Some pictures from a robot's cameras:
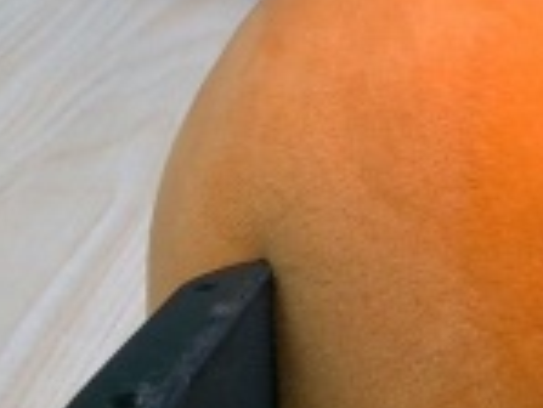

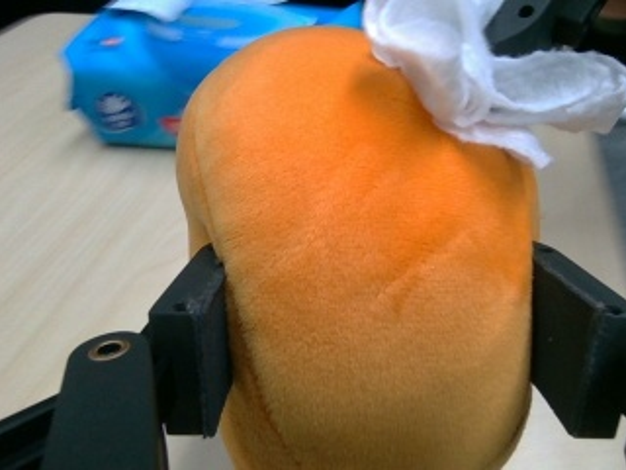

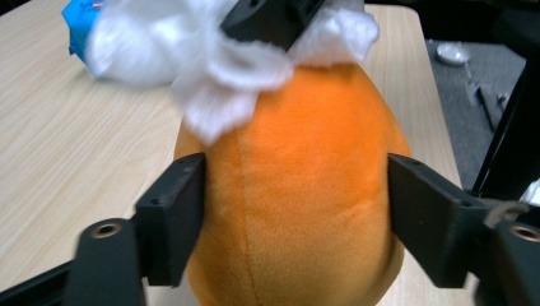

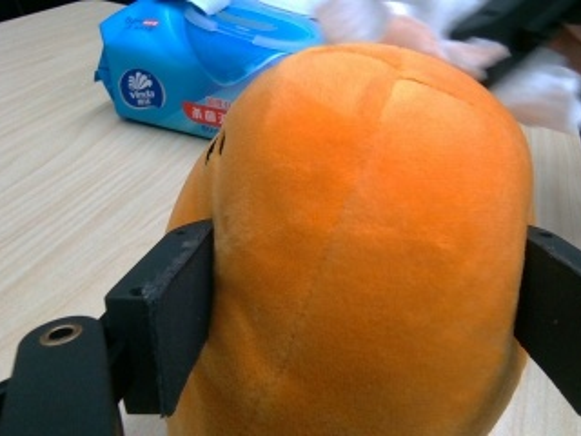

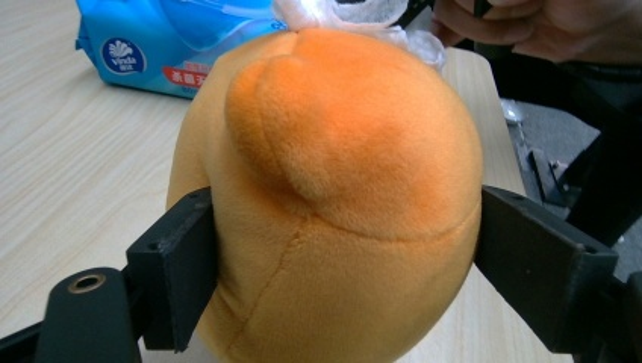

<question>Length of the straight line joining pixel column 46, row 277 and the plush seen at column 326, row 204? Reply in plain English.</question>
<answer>Straight-line distance, pixel column 46, row 277 to the plush seen at column 326, row 204: 17.5 cm.</answer>
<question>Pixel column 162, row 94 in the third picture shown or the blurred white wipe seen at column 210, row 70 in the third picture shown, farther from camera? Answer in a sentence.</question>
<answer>Depth comparison of pixel column 162, row 94 in the third picture shown and the blurred white wipe seen at column 210, row 70 in the third picture shown: the farther is pixel column 162, row 94 in the third picture shown.</answer>
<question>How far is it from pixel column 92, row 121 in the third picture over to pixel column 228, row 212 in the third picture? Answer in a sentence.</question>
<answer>Measured point to point, pixel column 92, row 121 in the third picture and pixel column 228, row 212 in the third picture are 23.9 cm apart.</answer>
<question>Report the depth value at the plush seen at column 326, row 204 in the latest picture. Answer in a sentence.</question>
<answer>The plush seen at column 326, row 204 in the latest picture sits 6.3 cm from the camera.</answer>
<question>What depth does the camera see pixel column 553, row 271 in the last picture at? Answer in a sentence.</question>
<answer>Relative to the camera, pixel column 553, row 271 in the last picture sits at a depth of 6.9 cm.</answer>
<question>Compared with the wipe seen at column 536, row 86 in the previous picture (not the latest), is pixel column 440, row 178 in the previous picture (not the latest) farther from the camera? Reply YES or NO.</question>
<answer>NO.</answer>
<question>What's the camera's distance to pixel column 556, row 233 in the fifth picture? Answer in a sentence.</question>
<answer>Pixel column 556, row 233 in the fifth picture has a depth from the camera of 6.9 cm.</answer>
